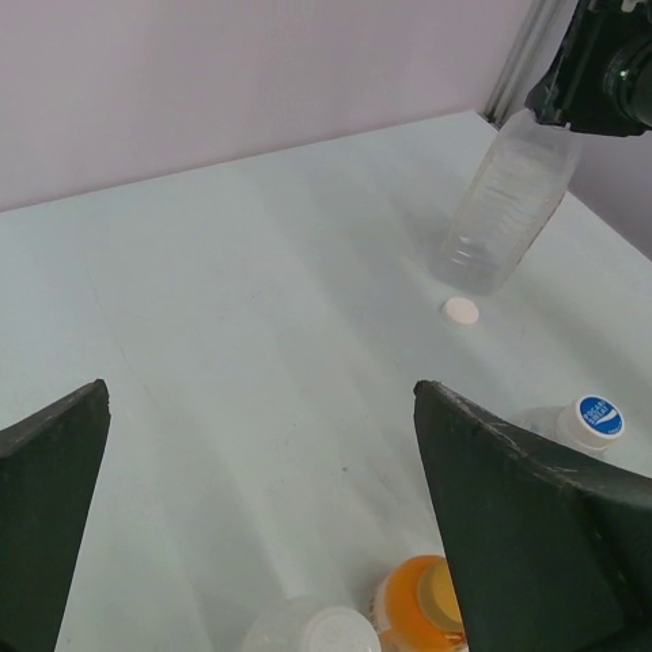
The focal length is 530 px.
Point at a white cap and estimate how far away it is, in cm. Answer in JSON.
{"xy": [338, 628], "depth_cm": 21.0}
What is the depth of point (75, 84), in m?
0.579
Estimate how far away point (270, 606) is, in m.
0.414
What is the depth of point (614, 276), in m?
0.669
